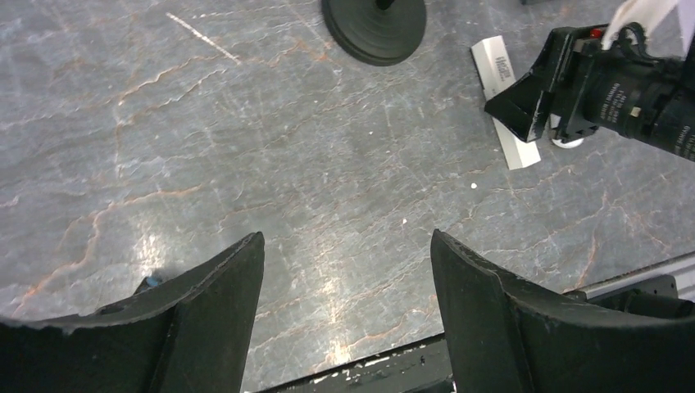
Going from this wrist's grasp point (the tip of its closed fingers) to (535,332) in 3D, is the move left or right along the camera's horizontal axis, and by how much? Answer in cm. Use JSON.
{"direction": "right", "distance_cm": 3.7}

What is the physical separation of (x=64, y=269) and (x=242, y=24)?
24.9 cm

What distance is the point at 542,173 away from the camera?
0.44m

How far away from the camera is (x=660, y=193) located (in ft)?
1.72

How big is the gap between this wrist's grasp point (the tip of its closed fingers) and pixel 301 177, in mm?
191

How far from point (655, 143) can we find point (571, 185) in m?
0.20

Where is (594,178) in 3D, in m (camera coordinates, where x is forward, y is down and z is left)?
(0.475, -0.025, -0.328)

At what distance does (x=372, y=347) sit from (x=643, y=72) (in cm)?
32.9

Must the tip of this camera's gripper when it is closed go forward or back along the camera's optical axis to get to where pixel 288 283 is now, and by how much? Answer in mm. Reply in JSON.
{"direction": "forward", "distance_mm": 170}

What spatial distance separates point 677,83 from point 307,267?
0.32m

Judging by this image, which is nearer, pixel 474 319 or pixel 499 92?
pixel 474 319

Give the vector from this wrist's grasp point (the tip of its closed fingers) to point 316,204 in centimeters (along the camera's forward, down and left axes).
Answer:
(18.5, -1.2, 3.2)

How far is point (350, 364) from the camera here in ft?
1.11

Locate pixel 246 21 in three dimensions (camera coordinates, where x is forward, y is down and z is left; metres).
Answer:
(0.322, -0.161, 0.098)

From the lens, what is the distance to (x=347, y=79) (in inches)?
13.96

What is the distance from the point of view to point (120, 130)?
28.0 centimetres

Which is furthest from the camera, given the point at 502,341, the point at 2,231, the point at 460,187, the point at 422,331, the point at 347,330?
the point at 460,187

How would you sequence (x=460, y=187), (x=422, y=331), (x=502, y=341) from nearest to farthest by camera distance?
(x=502, y=341)
(x=422, y=331)
(x=460, y=187)

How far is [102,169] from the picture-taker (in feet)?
0.90

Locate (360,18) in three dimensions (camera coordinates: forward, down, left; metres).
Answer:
(0.344, -0.175, -0.007)

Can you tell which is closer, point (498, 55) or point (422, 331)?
point (422, 331)

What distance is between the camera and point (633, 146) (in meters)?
0.51

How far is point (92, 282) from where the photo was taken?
10.51 inches

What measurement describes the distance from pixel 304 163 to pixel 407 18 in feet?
0.61

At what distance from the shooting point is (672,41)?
0.56m

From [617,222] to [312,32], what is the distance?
47.5 cm

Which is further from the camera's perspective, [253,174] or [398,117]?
[398,117]
